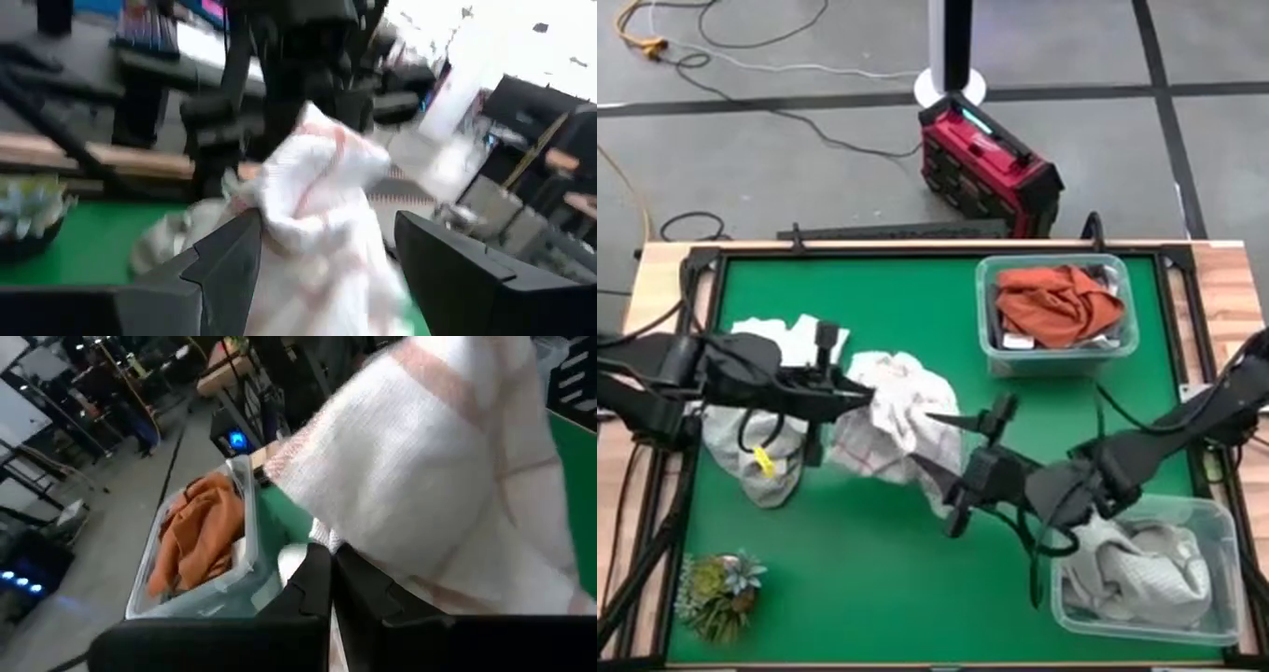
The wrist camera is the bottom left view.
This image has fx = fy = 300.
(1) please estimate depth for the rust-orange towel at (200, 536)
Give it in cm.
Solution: It's roughly 41.4cm from the lens.
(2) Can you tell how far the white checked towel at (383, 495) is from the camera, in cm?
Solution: Its depth is about 10.4cm.
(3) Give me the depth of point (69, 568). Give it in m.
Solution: It's 3.225m away.
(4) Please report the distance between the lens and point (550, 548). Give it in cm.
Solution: 12.9cm or so.
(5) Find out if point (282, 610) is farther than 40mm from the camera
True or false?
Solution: true
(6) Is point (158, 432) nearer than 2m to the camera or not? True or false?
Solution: false
